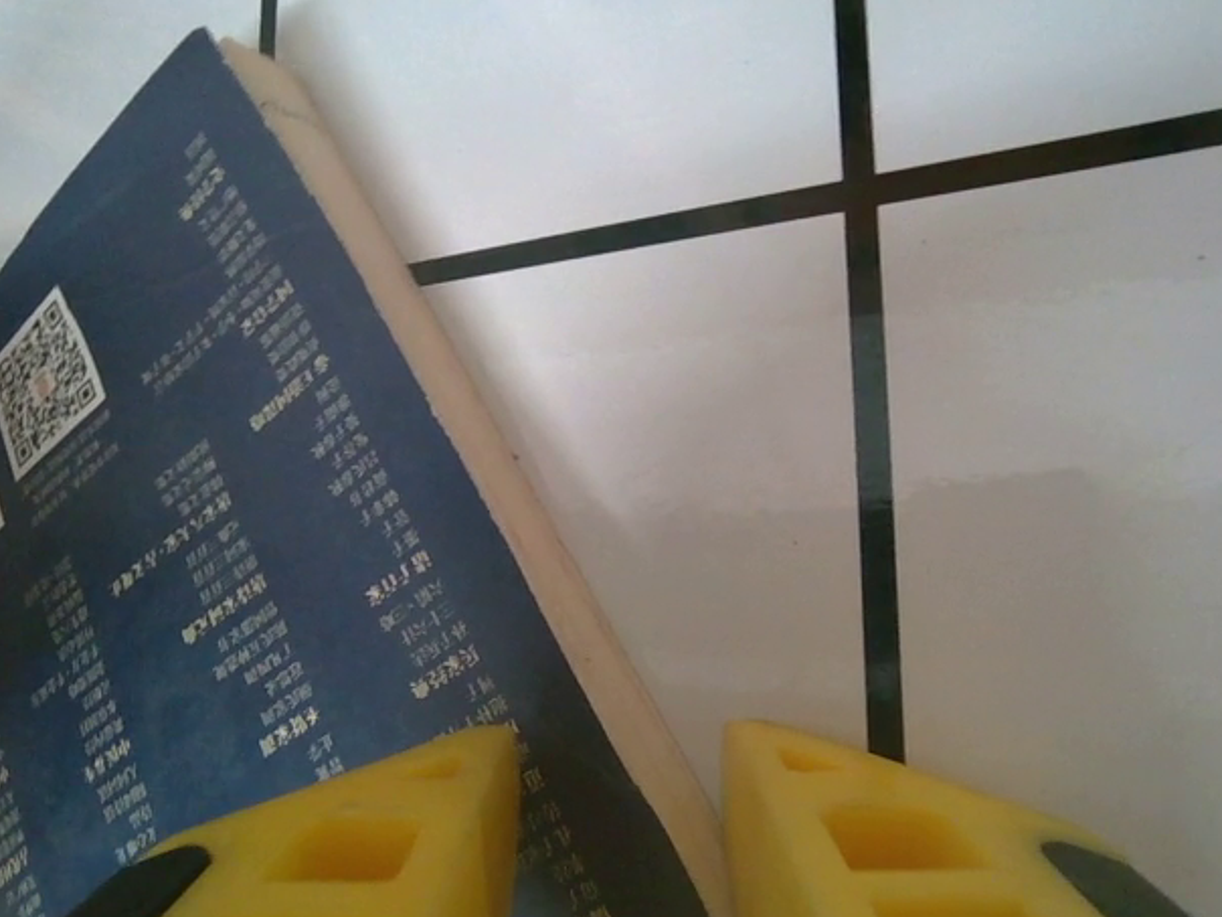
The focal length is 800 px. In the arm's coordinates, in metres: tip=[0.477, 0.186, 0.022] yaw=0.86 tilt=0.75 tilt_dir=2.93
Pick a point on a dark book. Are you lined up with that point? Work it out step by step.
Dark book: at (264, 561)
Where the gripper would land if lowered vertically: (620, 765)
Error right in the image: about -0.051 m
Error up in the image: about 0.025 m
Image right, in the arm's axes = (cos(yaw), sin(yaw)) = (cos(0.86), sin(0.86)) = (0.652, 0.758)
Image up, in the arm's axes = (-sin(yaw), cos(yaw)) = (-0.758, 0.652)
Move = error right * image right + error up * image up = -0.051 * (0.652, 0.758) + 0.025 * (-0.758, 0.652) = (-0.052, -0.022) m
Target = tip + move = (0.477, 0.186) + (-0.052, -0.022) = (0.425, 0.164) m
Distance to move = sqrt((-0.052)^2 + (-0.022)^2) = 0.056 m
Lined up (within 0.02 m)? 0.056 >= 0.02, so no
